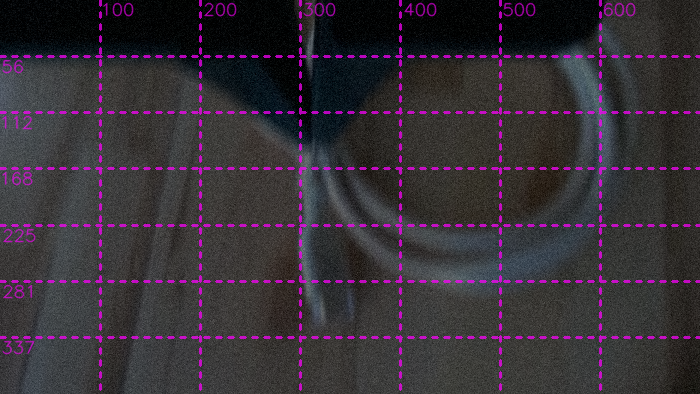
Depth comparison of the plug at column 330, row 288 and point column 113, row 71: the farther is point column 113, row 71.
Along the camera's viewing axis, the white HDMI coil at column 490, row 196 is 15.5 centimeters out.
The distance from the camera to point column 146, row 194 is 16.3 centimeters.
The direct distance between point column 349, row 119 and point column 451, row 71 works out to 10.4 centimeters.
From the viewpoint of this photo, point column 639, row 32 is 16.4 centimeters away.
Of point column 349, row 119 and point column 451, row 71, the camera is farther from point column 451, row 71.
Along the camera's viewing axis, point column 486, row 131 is 16.0 centimeters out.
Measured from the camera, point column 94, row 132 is 16.9 centimeters away.
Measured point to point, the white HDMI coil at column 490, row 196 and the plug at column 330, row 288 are 8.0 centimeters apart.
